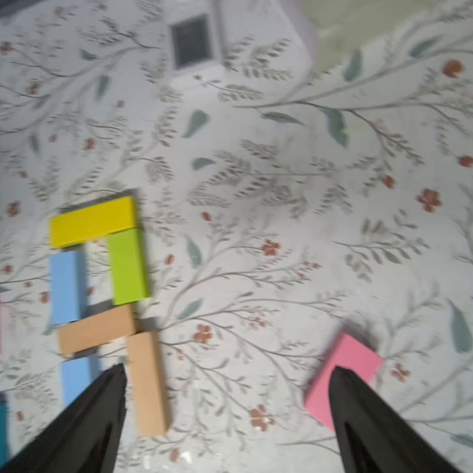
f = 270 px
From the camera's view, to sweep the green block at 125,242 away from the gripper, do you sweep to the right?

no

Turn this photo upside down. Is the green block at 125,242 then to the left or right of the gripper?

right

